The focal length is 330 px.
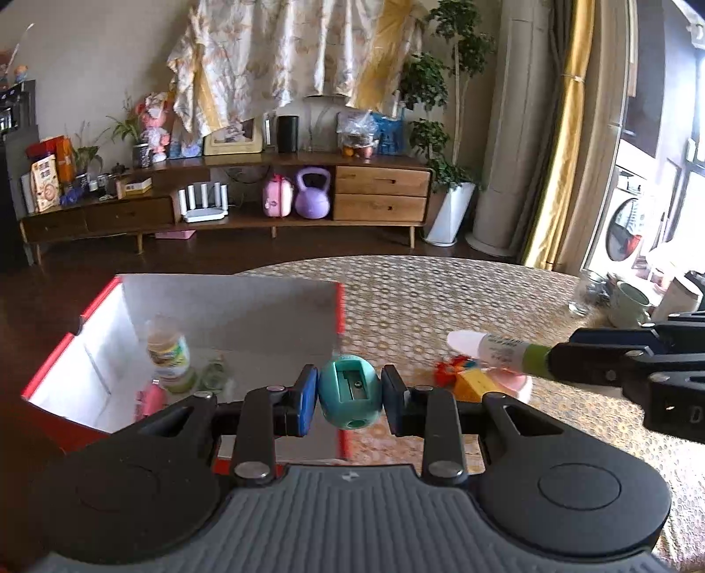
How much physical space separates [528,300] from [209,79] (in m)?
1.765

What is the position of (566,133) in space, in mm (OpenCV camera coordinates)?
(1142, -844, 1311)

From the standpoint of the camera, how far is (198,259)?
5.329 ft

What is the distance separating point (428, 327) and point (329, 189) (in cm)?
133.5

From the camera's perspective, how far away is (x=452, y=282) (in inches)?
23.49

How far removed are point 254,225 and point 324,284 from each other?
1.429m

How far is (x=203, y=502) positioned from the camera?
4.5cm

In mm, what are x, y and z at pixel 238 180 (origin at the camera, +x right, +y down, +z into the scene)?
(-659, -670, 1811)

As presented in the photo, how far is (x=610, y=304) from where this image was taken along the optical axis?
0.518 metres

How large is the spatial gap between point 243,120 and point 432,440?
1.890 metres

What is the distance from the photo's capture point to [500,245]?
1864 mm

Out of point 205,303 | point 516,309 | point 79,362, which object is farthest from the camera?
point 516,309

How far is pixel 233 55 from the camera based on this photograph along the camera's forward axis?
1335 mm

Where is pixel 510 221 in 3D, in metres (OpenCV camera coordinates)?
(0.956, -0.428, 1.767)

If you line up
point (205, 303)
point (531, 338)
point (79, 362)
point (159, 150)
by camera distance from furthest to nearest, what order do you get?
point (159, 150) > point (531, 338) > point (205, 303) > point (79, 362)

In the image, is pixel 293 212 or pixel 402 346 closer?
pixel 402 346

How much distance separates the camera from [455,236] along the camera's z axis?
2061 mm

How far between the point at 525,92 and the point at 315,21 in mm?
1183

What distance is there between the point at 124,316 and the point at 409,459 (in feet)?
1.233

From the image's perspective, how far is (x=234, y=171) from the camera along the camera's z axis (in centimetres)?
175.5

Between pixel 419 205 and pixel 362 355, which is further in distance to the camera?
pixel 419 205

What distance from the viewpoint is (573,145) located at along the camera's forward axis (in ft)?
4.431

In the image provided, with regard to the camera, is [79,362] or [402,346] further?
[402,346]
